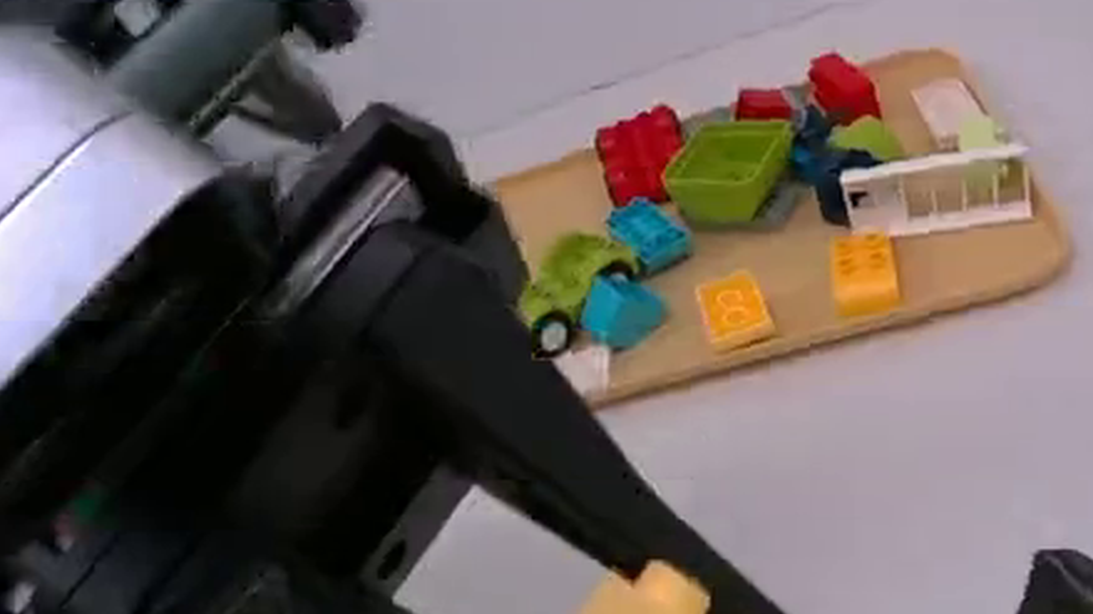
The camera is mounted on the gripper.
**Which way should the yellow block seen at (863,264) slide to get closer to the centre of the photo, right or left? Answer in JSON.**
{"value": "left"}

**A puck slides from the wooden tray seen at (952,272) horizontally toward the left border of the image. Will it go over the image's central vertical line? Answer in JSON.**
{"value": "yes"}

